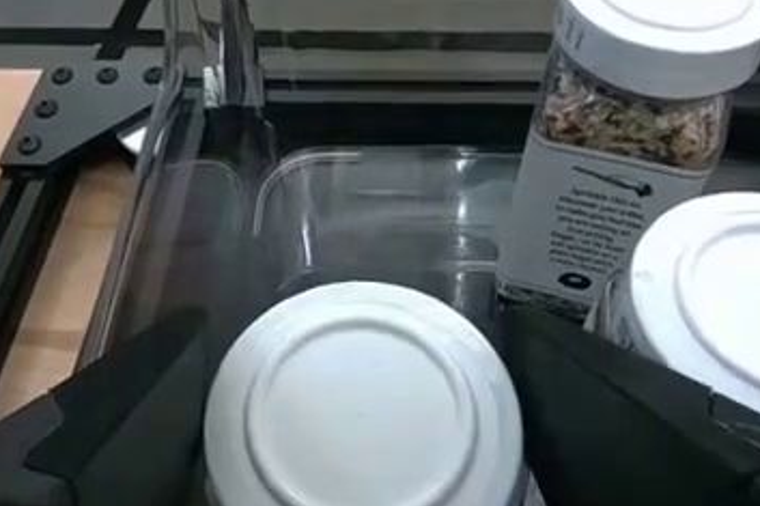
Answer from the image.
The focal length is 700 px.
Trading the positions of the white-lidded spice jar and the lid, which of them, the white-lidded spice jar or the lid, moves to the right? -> the lid
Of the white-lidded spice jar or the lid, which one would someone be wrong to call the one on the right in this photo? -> the lid
